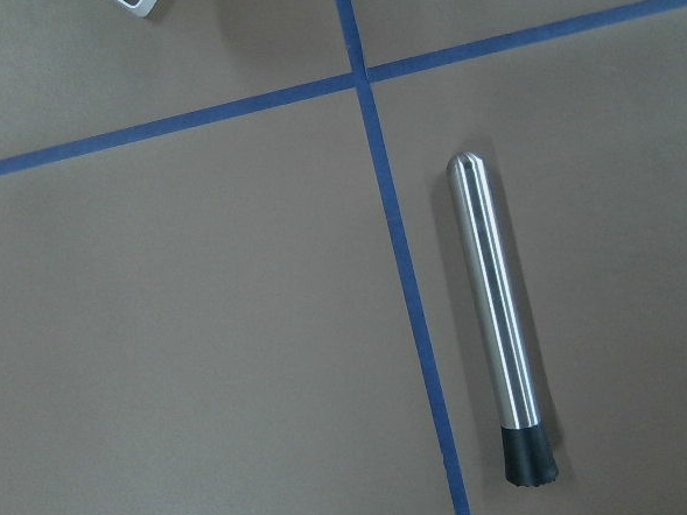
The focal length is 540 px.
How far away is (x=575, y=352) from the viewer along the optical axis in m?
0.347

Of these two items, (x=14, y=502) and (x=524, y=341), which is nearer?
(x=524, y=341)

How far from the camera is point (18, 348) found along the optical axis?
363 millimetres

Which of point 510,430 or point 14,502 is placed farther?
point 14,502

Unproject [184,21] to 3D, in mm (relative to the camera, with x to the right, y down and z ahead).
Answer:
(-102, -153, 354)

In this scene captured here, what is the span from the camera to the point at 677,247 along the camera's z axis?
1.126 feet

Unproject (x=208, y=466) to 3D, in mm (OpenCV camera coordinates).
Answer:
(-90, 139, 359)

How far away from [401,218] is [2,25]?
291 mm

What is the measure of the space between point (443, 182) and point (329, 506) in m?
0.225

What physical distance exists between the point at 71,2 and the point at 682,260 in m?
0.428

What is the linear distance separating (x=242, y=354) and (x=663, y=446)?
0.280m

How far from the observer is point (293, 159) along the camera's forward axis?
352 millimetres

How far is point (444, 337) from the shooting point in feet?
1.150

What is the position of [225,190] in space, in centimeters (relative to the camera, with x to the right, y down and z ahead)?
(-7.7, -4.4, 35.5)

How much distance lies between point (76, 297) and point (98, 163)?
90mm

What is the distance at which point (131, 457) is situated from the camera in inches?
14.20

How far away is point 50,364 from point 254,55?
244mm

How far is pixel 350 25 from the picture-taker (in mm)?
349

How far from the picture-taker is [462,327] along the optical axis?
0.350m

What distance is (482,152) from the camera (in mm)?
347
